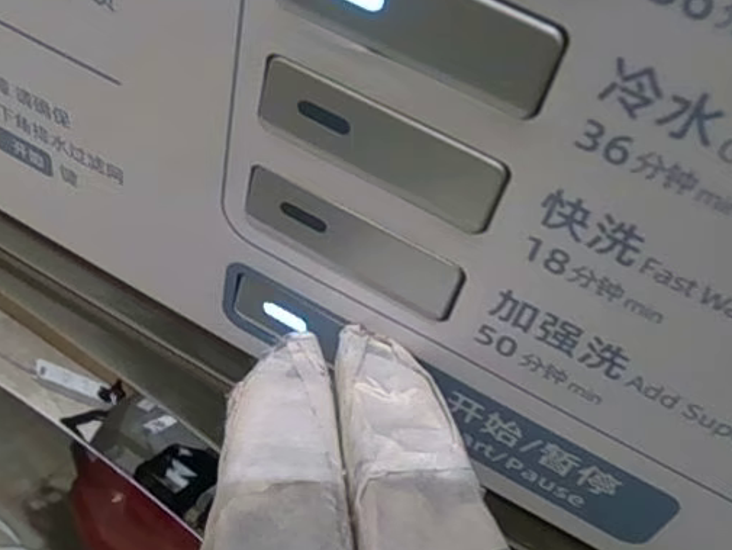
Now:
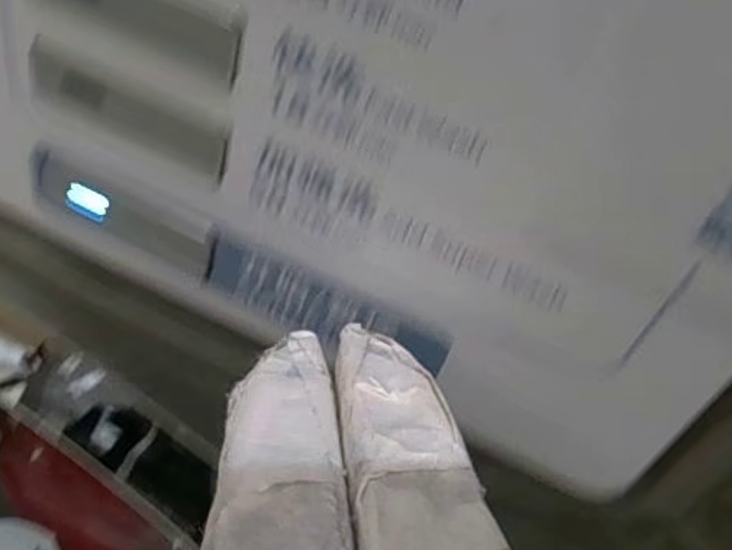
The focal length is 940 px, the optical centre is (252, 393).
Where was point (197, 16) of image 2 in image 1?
[425, 148]
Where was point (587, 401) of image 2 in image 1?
out of view
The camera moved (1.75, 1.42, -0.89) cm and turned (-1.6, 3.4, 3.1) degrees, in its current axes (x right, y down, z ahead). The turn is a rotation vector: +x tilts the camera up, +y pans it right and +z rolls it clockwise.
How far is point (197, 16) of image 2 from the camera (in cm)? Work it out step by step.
Same point in image 1: (425, 148)
Lens distortion: small
With the camera's turn undone = (425, 148) rotated by (1.6, -3.4, -3.1) degrees = (355, 115)
Shift in x = 355 - 197 = 158 px
Pixels from centre = 355 - 252 = 103 px
Depth = (focal length * move right - pixels from centre * move ahead) / shift = (940 * 1.75 - 103 * (-0.89)) / 158 = (1645 - (-91.67)) / 158 = 1736.67 / 158 = 11.0 cm
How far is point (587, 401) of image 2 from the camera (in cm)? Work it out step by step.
Same point in image 1: out of view, so can't triangulate
Depth ~ 12.1 cm
